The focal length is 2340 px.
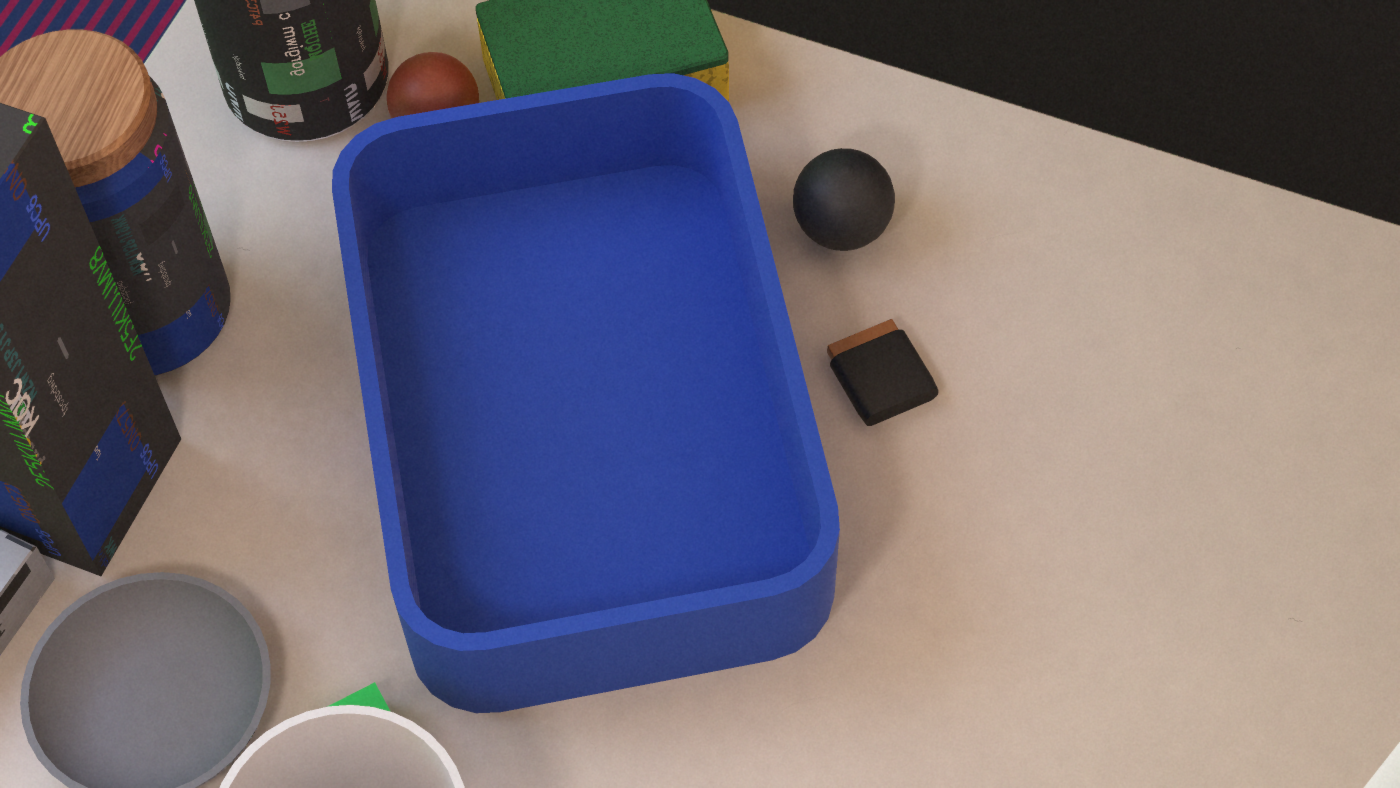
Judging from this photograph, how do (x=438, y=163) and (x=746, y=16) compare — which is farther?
(x=746, y=16)

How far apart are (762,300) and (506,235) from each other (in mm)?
132

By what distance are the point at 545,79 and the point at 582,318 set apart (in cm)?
10.5

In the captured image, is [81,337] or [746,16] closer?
[81,337]

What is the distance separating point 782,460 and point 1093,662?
14.7 cm

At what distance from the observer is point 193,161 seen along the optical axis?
1022 mm

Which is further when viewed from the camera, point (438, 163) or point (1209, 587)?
point (438, 163)

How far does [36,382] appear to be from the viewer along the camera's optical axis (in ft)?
2.682

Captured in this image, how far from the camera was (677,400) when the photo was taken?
95.4 cm

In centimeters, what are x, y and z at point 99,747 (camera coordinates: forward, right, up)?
(88.0, -22.6, -13.3)

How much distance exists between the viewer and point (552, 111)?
966 millimetres

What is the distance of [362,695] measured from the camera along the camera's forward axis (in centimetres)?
87.4

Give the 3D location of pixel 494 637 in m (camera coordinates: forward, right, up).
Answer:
(0.842, -0.074, -0.088)

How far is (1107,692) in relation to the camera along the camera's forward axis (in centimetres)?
89.0

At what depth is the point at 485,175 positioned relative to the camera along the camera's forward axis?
99.5 centimetres

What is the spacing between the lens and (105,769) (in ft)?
2.866

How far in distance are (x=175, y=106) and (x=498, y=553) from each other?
27.1 cm
